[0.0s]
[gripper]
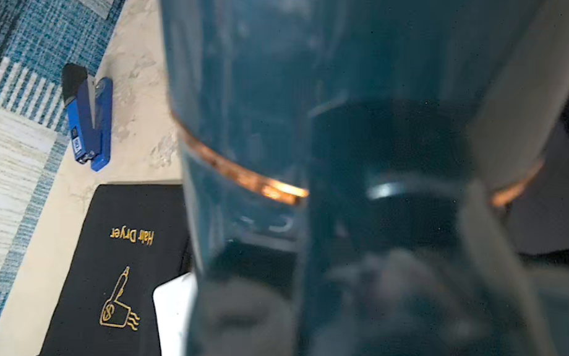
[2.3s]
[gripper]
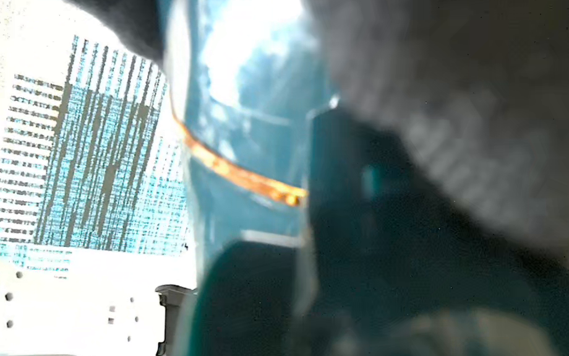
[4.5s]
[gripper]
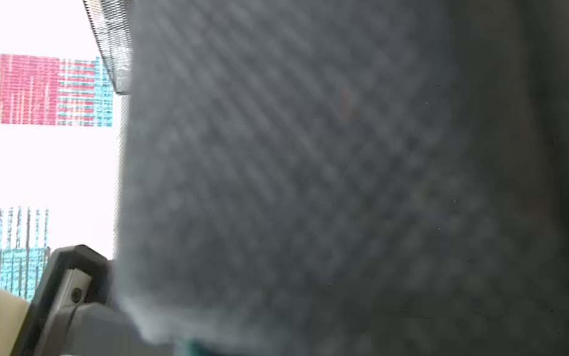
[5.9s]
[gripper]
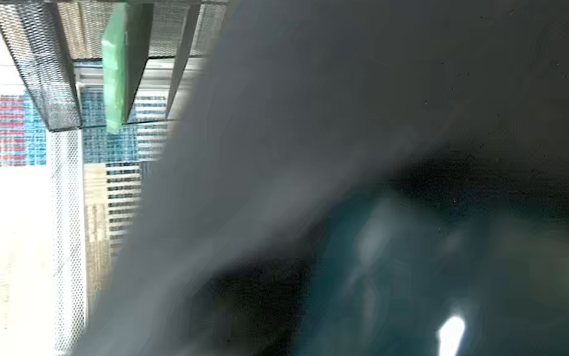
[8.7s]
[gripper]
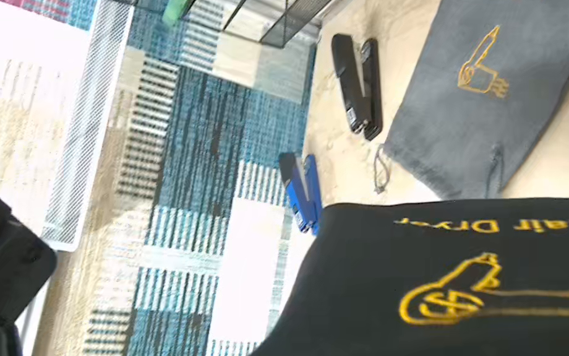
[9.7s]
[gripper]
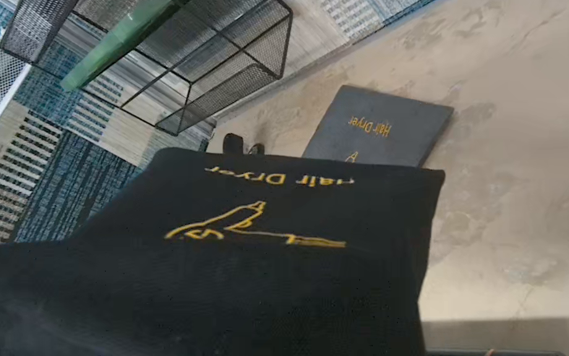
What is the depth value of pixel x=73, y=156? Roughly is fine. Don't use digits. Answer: eighty-four centimetres
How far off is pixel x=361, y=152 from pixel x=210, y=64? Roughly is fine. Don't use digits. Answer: forty-two centimetres
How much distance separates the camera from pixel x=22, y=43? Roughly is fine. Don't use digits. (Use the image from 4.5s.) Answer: eighty-five centimetres
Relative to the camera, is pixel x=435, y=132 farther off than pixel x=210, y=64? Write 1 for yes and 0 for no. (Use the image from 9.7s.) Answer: 0
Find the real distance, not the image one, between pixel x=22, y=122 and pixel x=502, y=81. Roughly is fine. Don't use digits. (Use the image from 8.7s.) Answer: seventy-two centimetres
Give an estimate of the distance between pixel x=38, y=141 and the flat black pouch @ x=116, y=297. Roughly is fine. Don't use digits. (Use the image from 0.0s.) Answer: thirty-eight centimetres
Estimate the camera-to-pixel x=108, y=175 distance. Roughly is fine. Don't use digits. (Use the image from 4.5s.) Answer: eighty-five centimetres
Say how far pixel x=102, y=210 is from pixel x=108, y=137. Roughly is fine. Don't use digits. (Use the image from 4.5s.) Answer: fourteen centimetres
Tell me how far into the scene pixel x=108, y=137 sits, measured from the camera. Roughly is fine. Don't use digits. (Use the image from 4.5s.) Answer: eighty-six centimetres
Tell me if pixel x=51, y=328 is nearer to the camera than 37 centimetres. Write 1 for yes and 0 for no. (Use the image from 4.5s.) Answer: 1
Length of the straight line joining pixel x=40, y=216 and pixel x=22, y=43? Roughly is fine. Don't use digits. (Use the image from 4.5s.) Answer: thirty-one centimetres
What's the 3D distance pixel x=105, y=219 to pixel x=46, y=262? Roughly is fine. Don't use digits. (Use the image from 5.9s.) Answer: twelve centimetres
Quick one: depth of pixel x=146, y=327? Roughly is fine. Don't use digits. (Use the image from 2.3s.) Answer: forty-three centimetres
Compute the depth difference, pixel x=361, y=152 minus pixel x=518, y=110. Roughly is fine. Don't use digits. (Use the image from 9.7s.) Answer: fourteen centimetres
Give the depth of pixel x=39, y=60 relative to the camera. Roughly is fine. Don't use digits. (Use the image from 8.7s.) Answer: seventy-four centimetres
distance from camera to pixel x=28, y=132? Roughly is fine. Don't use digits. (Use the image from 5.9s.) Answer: eighty-three centimetres
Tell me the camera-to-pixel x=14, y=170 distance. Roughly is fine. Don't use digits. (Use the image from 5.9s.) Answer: eighty-one centimetres
